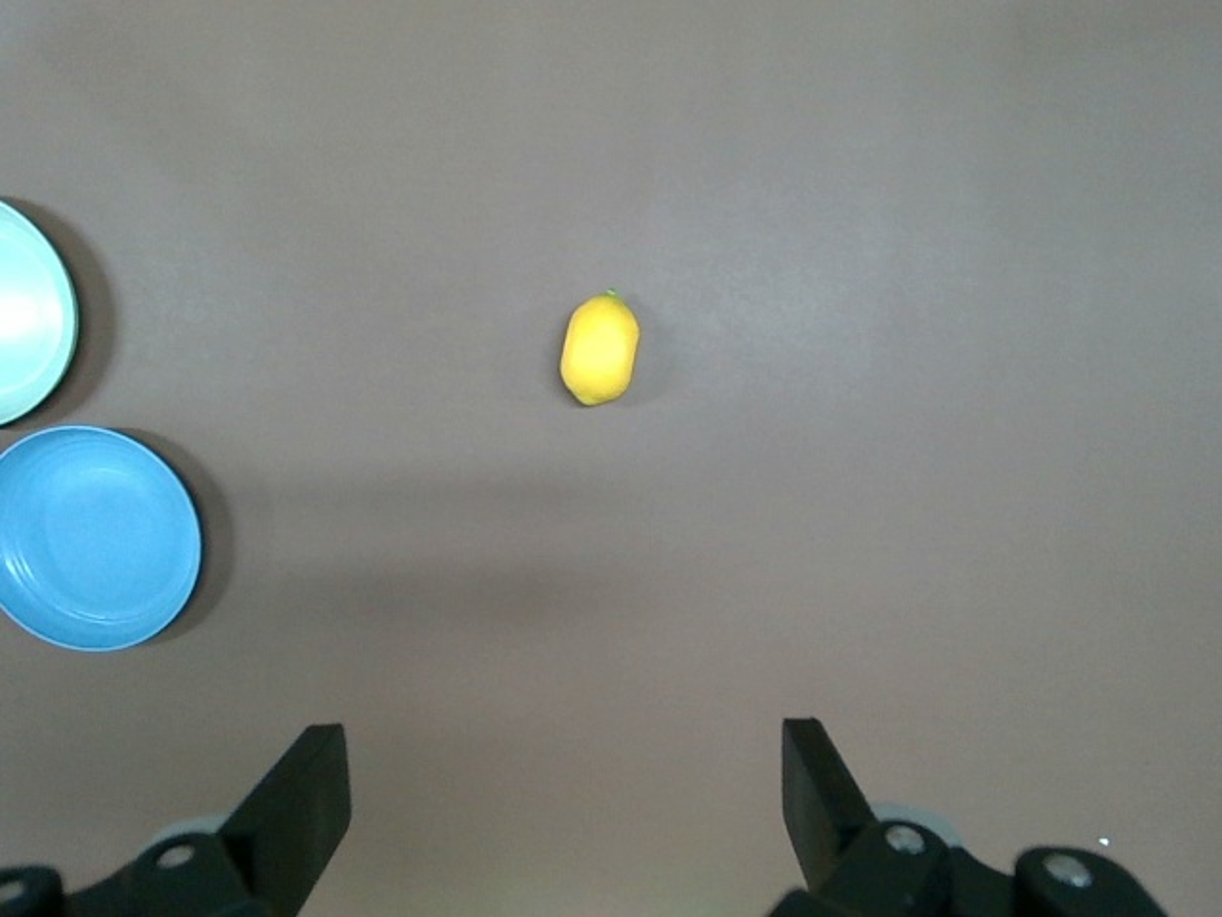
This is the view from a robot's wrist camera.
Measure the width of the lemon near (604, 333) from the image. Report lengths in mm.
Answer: About 54 mm
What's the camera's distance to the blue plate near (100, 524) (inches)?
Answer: About 25.5 in
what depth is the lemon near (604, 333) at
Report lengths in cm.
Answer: About 56.5 cm
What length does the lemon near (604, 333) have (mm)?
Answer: About 90 mm
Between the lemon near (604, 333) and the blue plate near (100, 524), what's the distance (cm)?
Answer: About 48.0 cm
